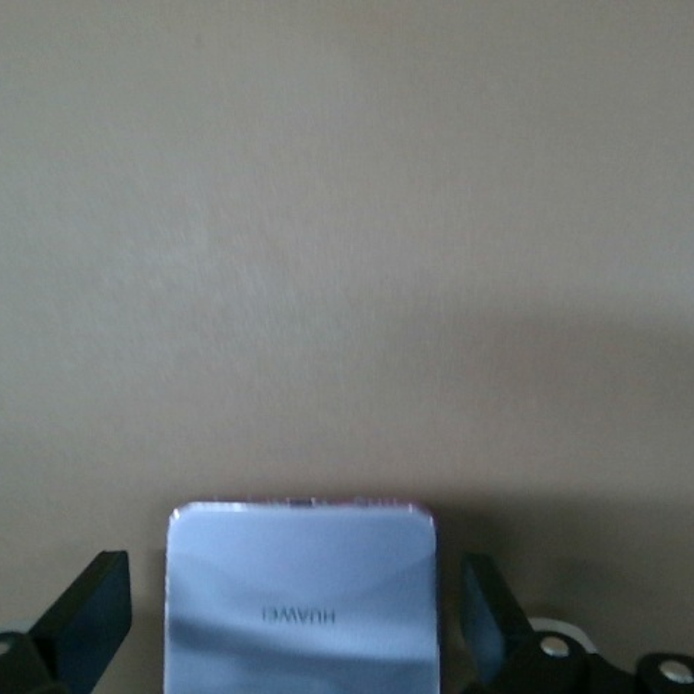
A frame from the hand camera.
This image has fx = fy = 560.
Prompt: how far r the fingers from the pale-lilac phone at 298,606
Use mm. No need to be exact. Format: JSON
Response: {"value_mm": 17}

